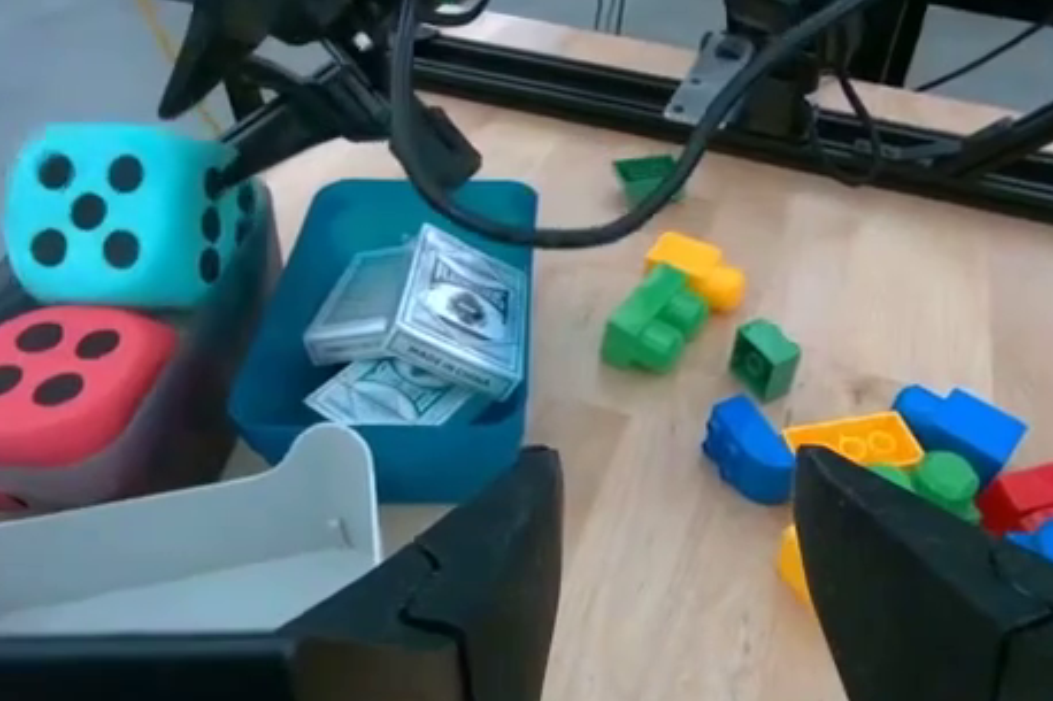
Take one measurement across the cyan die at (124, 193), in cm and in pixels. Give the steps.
True size: about 7.9 cm
Edge pixels: (118, 303), (128, 124)
Size in pixels = sqrt((128 - 118)^2 + (303 - 124)^2) = 179 px
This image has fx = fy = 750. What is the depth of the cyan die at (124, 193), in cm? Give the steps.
Depth = focal length * true size / size in pixels = 750 * 7.9 / 179 = 33.1 cm
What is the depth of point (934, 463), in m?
0.341
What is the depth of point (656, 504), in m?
0.362
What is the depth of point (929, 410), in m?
0.372
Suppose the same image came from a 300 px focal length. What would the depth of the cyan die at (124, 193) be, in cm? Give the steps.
Depth = focal length * true size / size in pixels = 300 * 7.9 / 179 = 13.2 cm
